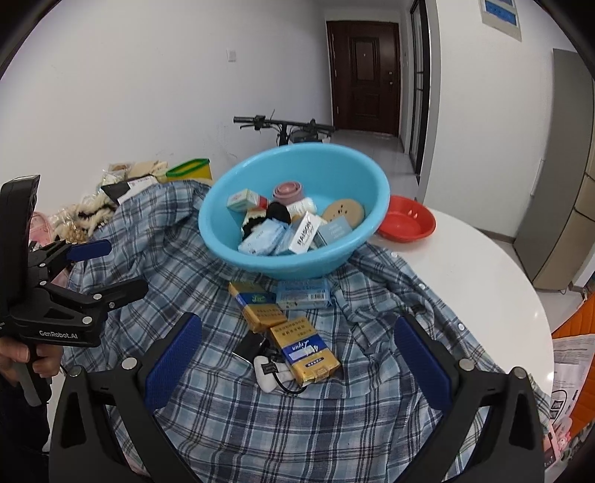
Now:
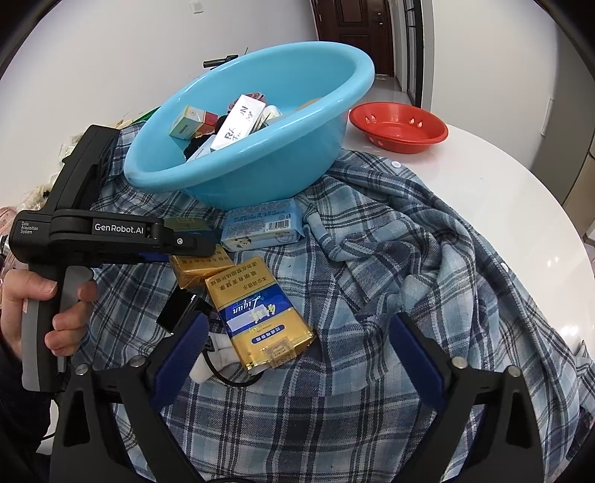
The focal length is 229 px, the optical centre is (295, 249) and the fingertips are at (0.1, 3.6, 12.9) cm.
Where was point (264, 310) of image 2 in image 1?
[311, 349]
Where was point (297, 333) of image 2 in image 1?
[331, 362]
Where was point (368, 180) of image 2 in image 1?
[374, 269]
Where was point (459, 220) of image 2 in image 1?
[428, 300]
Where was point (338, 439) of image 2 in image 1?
[353, 423]
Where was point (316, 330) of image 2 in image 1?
[340, 361]
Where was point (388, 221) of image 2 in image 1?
[385, 298]
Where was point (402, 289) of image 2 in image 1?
[391, 339]
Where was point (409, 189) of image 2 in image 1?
[400, 278]
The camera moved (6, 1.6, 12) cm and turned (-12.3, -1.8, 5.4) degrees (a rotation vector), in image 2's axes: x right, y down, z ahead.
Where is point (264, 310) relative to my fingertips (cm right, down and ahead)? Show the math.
Match in image 1: (311, 349)
Lens distortion: small
Corrected for the turn = (311, 349) rotated by (12.3, 1.8, -5.4) degrees = (324, 293)
Parallax in x = 324 - 264 = 60 px
Pixels from centre = 324 - 295 = 29 px
Depth = (focal length * move right - pixels from centre * move ahead) / parallax = (229 * 6 - 29 * 12) / 60 = (1374 - 348) / 60 = 1026 / 60 = 17.1 cm
Right of the camera: about -2.4 cm
Down from the camera: about 4.7 cm
Offset = (right, down, depth) - fingertips = (-2.4, 4.7, 17.1) - (0.1, 3.6, 12.9) = (-2.5, 1.1, 4.2) cm
Would closing now pinch that exact spot? no
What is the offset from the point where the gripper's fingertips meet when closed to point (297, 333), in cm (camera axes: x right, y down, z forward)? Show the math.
Match in image 1: (331, 362)
Lens distortion: too large to triangulate
Estimated depth: about 15.2 cm
Right of the camera: about 0.1 cm
Down from the camera: about 5.9 cm
Offset = (right, down, depth) - fingertips = (0.1, 5.9, 15.2) - (0.1, 3.6, 12.9) = (0.0, 2.3, 2.3) cm
Would closing now pinch that exact spot? no
